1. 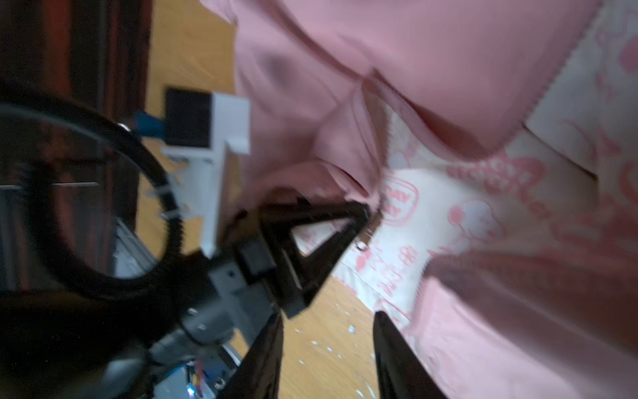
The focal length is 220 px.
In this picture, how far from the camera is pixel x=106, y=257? 50.9 centimetres
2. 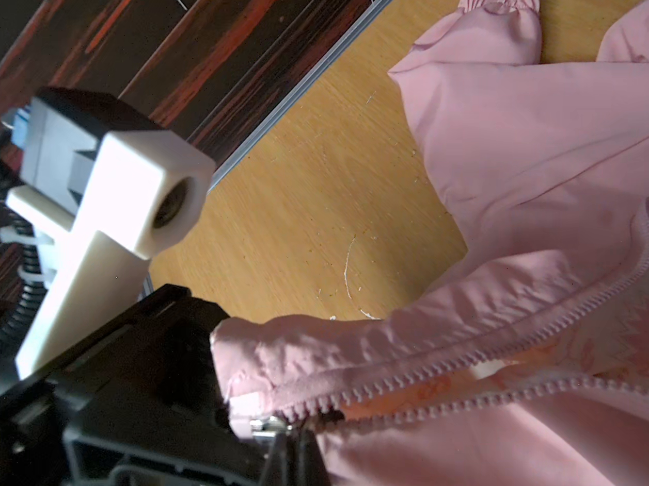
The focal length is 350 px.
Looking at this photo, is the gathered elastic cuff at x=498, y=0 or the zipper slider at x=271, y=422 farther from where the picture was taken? the gathered elastic cuff
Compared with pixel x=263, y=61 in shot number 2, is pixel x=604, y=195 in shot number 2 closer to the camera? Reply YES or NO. YES
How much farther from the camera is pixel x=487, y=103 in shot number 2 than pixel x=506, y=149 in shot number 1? 19.7 centimetres
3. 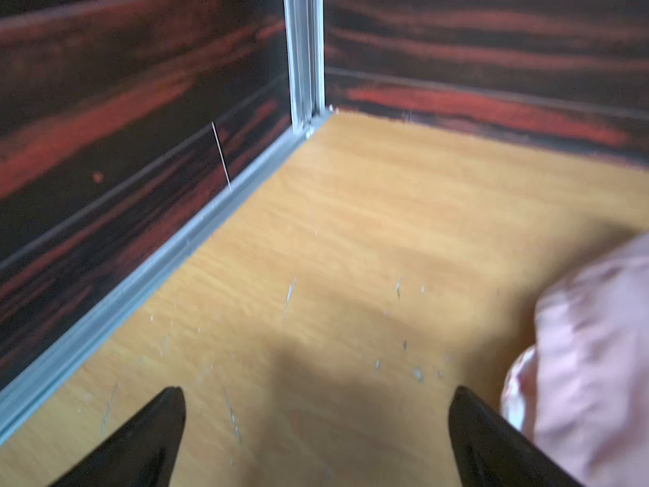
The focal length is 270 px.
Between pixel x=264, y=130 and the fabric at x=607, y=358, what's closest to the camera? the fabric at x=607, y=358
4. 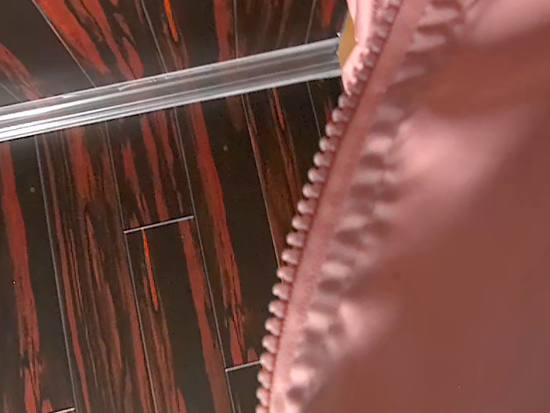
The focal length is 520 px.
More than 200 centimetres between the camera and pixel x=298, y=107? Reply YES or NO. NO
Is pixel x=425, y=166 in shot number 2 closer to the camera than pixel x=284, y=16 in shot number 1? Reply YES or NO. NO
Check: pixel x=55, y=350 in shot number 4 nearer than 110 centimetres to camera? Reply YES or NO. YES
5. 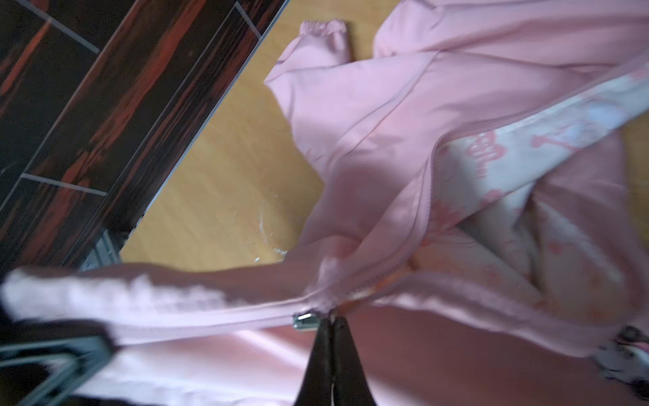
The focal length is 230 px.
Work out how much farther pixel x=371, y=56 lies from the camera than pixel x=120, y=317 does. 24.9 centimetres
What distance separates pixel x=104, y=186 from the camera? 46.3 centimetres
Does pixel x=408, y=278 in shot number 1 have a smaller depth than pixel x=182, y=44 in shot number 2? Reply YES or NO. YES
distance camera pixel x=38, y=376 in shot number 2 10.1 centimetres
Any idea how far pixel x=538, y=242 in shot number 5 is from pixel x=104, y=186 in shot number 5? 69.8 centimetres
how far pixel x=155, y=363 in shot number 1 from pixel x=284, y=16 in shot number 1 23.9 centimetres
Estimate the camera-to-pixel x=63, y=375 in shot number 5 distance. 9.8 centimetres
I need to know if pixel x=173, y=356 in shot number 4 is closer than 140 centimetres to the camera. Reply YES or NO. YES
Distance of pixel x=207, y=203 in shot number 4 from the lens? 82.0 centimetres
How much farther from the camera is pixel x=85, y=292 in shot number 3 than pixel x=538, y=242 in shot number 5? 4.5 centimetres
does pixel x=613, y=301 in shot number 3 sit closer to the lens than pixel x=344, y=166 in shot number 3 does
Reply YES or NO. YES
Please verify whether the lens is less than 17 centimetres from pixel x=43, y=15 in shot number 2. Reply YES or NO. NO
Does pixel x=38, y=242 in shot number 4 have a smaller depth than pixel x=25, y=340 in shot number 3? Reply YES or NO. NO
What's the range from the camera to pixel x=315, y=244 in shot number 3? 24.7 centimetres
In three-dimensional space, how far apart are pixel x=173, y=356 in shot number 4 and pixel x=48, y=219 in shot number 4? 27.7 centimetres
